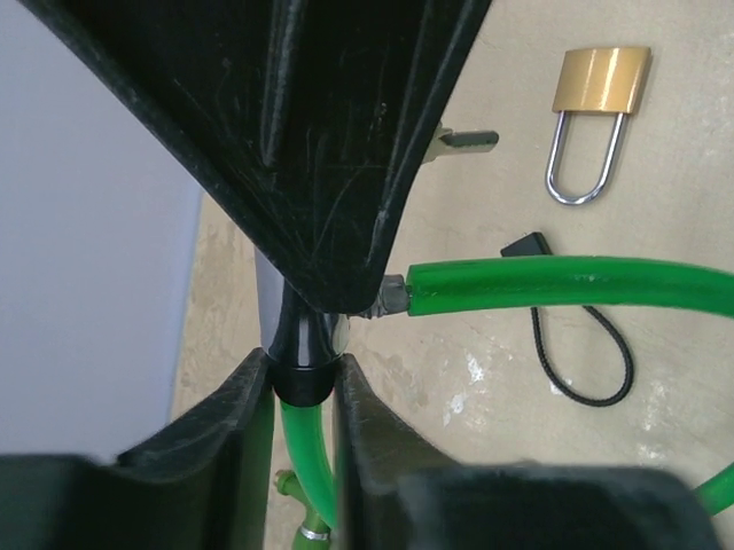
Does the gap between the lens and point (x=684, y=39) exceed 680 millimetres?
A) No B) Yes
-> A
i need the depth for point (x=99, y=413)
A) 415 millimetres B) 1125 millimetres C) 683 millimetres D) 252 millimetres
-> C
Camera-wise, point (x=203, y=72) or point (x=221, y=394), which is closer?
A) point (x=221, y=394) B) point (x=203, y=72)
-> B
